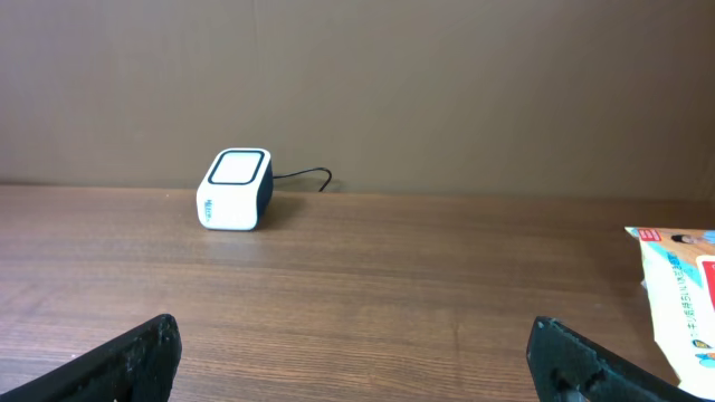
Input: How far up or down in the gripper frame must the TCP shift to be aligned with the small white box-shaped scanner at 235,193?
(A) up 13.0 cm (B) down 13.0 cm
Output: B
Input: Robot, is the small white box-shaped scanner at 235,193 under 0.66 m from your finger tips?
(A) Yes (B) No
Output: A
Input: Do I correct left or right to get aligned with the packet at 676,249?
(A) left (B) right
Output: B
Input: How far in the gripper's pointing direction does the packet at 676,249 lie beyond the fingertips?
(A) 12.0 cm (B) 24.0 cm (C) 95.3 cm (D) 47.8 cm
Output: B
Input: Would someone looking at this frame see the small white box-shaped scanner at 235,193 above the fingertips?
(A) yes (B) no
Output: A
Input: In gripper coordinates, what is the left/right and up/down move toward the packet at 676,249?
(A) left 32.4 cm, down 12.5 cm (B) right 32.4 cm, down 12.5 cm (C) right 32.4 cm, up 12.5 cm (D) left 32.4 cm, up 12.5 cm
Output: B
